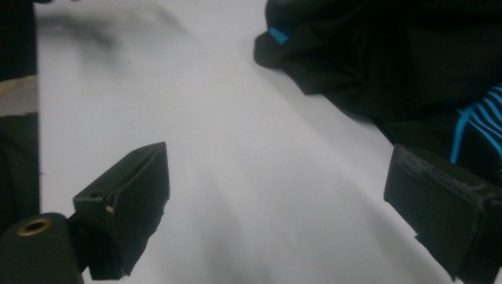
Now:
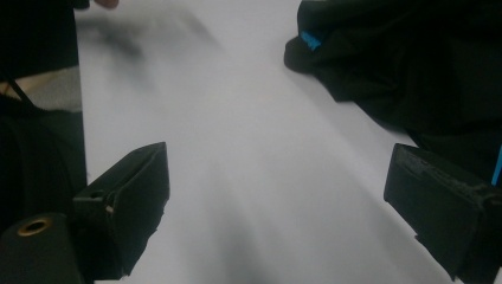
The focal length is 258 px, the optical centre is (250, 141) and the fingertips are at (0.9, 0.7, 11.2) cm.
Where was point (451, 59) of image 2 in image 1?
[409, 47]
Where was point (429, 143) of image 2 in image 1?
[393, 130]
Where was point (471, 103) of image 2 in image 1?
[428, 87]
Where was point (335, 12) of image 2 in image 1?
[300, 5]
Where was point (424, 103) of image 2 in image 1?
[387, 91]
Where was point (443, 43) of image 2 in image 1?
[401, 31]
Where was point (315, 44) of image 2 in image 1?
[283, 38]
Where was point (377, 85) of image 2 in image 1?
[342, 77]
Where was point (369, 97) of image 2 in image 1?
[336, 89]
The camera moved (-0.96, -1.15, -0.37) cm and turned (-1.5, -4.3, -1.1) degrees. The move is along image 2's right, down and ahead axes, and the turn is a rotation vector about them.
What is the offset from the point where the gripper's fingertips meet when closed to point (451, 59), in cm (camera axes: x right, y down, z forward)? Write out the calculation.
Match in image 1: (409, 47)
Lens distortion: small
With the camera's turn undone = (409, 47) rotated by (1.5, 4.3, 1.1) degrees = (441, 38)
Disparity in y = 38 − 59 = -21 px
Pixels from centre = 38 − 141 = -103 px
Depth = (focal length × move down − pixels from centre × move ahead) / disparity = (258 × (-1.15) − (-103) × (-0.37)) / (-21) = (-296.7 − 38.11) / (-21) = -334.81 / (-21) = 15.9 cm
Right of the camera = (x − centre x) × depth / focal length = (451 − 250) × 15.9 / 258 = 12.4 cm
Down from the camera = (y − centre y) × depth / focal length = (59 − 141) × 15.9 / 258 = -5.1 cm
Offset = (right, down, depth) − fingertips = (12.4, -5.1, 15.9) − (0.9, 0.7, 11.2) = (11.5, -5.8, 4.7) cm
Between the fingers? no
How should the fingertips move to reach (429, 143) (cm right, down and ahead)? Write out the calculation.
Match in image 1: (393, 130)
Lens distortion: small
With the camera's turn undone = (393, 130) rotated by (1.5, 4.3, 1.1) degrees = (420, 126)
Disparity in y = 126 − 143 = -17 px
Pixels from centre = 126 − 141 = -15 px
Depth = (focal length × move down − pixels from centre × move ahead) / disparity = (258 × (-1.15) − (-15) × (-0.37)) / (-17) = (-296.7 − 5.55) / (-17) = -302.25 / (-17) = 17.8 cm
Right of the camera = (x − centre x) × depth / focal length = (429 − 250) × 17.8 / 258 = 12.3 cm
Down from the camera = (y − centre y) × depth / focal length = (143 − 141) × 17.8 / 258 = 0.1 cm
Offset = (right, down, depth) − fingertips = (12.3, 0.1, 17.8) − (0.9, 0.7, 11.2) = (11.4, -0.6, 6.6) cm
Between the fingers? no
